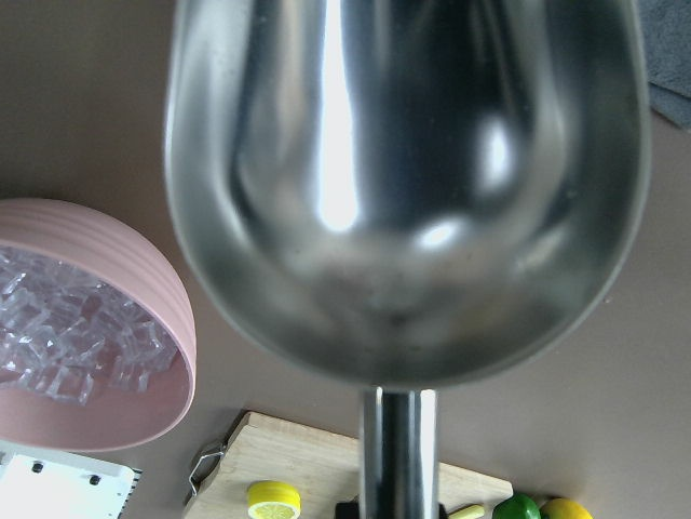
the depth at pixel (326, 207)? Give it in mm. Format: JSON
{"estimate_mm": 128}
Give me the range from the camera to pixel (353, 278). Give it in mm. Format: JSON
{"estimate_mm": 124}
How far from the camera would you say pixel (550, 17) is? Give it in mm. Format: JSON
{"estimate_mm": 140}
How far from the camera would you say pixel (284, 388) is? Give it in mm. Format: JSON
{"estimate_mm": 478}
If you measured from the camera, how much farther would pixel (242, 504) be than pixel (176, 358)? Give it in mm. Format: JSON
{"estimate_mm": 210}
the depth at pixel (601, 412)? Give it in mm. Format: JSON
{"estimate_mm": 505}
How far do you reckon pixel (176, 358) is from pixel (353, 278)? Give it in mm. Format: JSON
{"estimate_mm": 295}
